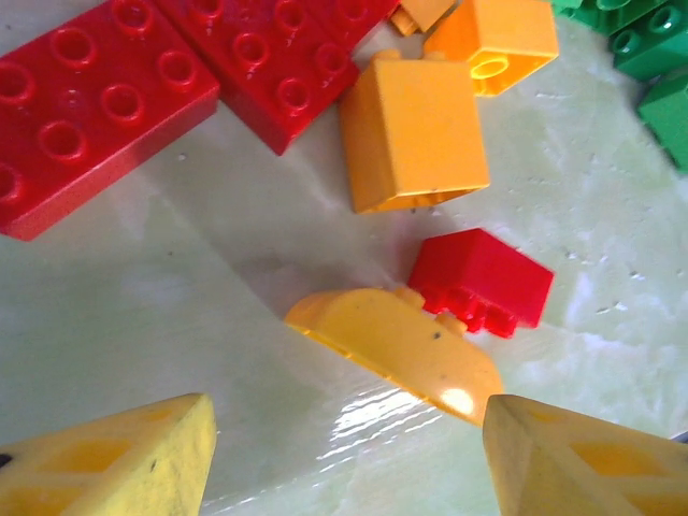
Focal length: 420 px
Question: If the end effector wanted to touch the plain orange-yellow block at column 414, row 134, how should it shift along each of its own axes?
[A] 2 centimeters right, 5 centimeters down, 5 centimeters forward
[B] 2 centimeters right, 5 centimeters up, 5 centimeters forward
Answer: [B]

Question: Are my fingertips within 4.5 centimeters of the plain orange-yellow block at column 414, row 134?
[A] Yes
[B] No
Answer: [B]

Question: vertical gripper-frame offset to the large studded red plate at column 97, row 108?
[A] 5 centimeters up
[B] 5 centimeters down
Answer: [A]

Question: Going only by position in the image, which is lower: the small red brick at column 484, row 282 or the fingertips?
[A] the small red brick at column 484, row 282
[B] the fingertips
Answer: [B]

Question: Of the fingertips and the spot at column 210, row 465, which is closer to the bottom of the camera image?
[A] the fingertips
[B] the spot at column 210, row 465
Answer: [B]

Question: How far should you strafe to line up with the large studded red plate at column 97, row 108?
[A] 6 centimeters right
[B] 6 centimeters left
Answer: [B]

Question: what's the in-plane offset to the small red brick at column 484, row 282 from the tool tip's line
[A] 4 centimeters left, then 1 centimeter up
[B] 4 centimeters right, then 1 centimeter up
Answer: [B]

